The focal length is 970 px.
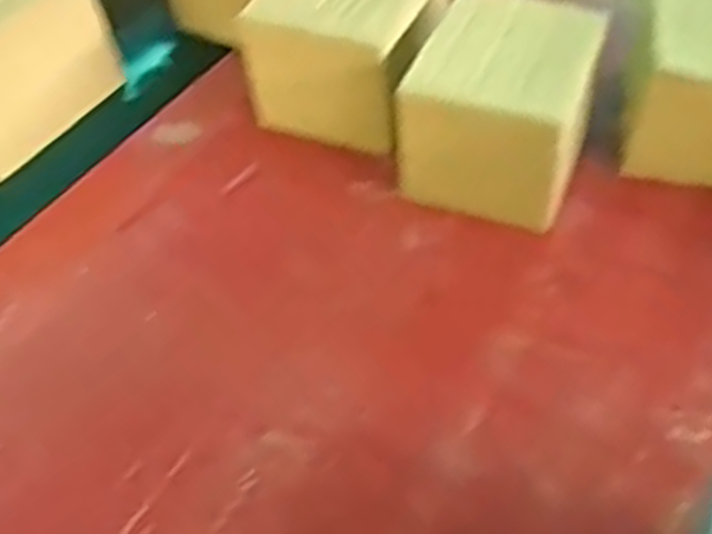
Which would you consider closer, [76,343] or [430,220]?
[76,343]

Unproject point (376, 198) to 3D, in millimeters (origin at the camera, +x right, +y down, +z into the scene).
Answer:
(17, -53, 759)

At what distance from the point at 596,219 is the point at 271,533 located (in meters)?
0.360

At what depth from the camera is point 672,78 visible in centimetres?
69.2

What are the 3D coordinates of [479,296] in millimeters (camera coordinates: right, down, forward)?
(88, 21, 690)

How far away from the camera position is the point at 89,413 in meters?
0.603

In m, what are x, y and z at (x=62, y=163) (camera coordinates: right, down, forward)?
(-0.241, -0.085, 0.808)

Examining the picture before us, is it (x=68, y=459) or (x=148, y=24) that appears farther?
(x=148, y=24)

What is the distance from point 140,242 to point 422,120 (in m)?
0.229

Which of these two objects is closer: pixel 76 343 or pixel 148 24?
pixel 76 343

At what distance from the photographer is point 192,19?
86.6 centimetres

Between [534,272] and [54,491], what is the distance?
357 millimetres

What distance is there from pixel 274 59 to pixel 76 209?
0.192 meters

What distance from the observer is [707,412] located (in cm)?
60.7

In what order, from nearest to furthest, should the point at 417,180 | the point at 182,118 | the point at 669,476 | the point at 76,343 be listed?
the point at 669,476 → the point at 76,343 → the point at 417,180 → the point at 182,118

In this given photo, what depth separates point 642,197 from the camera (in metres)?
0.771

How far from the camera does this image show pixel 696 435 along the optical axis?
0.595 meters

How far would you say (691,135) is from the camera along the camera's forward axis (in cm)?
72.6

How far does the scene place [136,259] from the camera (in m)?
0.714

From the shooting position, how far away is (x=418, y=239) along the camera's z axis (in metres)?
0.737

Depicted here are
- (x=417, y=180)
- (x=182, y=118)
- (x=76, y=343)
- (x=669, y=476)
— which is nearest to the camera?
(x=669, y=476)

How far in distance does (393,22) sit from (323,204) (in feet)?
0.497

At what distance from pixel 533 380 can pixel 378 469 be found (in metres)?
0.123
